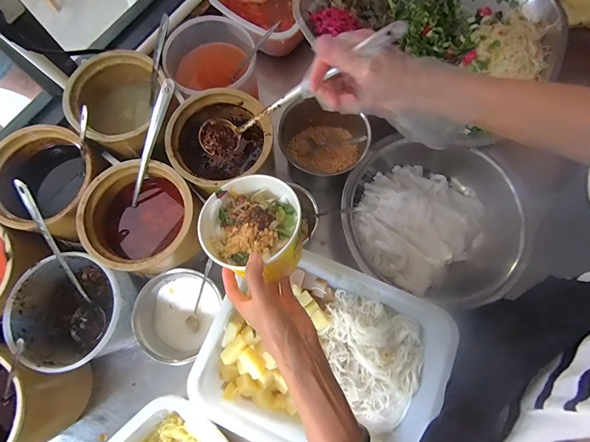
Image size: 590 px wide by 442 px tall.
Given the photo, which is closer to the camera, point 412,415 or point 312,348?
point 312,348

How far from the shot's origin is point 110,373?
0.567m

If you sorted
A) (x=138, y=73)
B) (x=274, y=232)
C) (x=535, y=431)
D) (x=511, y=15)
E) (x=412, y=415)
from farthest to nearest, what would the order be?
(x=511, y=15) > (x=138, y=73) > (x=412, y=415) > (x=274, y=232) > (x=535, y=431)

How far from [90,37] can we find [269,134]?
2361 millimetres

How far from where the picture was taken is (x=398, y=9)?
61.5 centimetres

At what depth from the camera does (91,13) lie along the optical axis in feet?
6.670

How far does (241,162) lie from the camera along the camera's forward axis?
555mm

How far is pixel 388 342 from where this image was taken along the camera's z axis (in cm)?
51.1

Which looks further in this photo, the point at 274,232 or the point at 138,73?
the point at 138,73

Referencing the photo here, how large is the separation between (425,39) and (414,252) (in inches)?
15.89

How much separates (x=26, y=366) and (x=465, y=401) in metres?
0.515

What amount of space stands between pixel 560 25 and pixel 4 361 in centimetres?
100.4

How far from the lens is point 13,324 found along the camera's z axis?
439 mm

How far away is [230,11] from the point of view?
644mm

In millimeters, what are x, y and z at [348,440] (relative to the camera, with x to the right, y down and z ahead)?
(52, 217, 320)

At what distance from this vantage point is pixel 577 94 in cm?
33.2

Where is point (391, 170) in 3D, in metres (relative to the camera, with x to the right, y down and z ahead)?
(0.189, -0.100, 0.636)

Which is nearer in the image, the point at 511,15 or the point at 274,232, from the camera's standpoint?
the point at 274,232

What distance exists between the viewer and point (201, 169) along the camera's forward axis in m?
0.554

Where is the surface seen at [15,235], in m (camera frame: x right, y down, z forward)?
(-0.397, 0.021, 0.452)

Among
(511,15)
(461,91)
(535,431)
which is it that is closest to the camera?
(535,431)

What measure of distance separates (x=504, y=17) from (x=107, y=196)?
0.790 m

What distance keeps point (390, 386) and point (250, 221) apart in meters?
0.333
